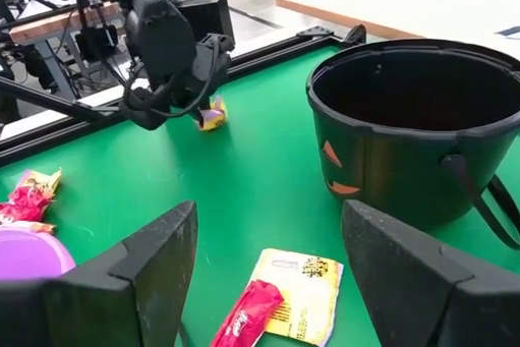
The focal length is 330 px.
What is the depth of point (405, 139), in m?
0.23
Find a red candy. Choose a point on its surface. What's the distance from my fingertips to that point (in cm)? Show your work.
Where the fingertips would meet: pixel (271, 217), depth ≈ 10.9 cm
Red candy: pixel (241, 331), depth ≈ 25.4 cm
Ahead = object depth - fingertip depth = 25.4 - 10.9 = 14.5 cm
Right of the fingertips ≈ -0.8 cm
Down from the fingertips ≈ 11.3 cm
Distance = √(ahead² + right² + down²) = √(14.5² + (-0.8)² + 11.3²) = 18.4 cm
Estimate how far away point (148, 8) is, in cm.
31.9
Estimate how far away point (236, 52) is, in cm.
75.9
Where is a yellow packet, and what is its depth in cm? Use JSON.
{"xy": [304, 275], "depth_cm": 29.7}
